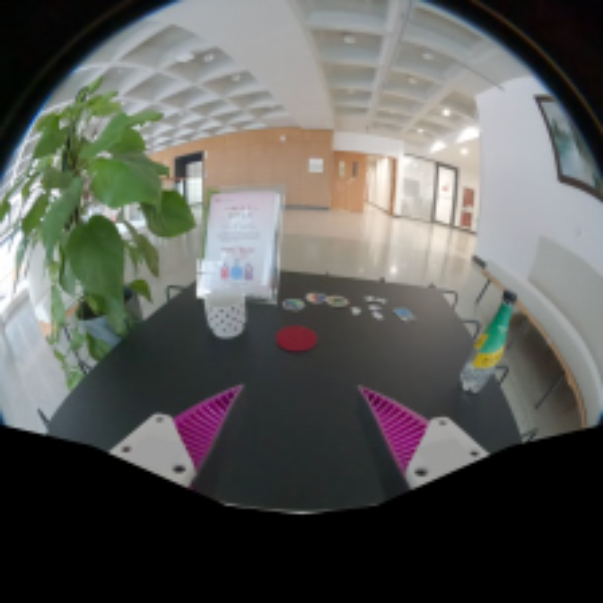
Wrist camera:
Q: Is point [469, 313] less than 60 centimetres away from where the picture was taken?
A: No
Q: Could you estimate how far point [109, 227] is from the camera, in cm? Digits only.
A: 43.4
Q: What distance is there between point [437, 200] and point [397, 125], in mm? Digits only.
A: 2934
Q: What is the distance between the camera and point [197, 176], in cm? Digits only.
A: 693.0
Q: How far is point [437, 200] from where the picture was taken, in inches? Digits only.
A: 254.3
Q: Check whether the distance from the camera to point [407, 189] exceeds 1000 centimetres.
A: No
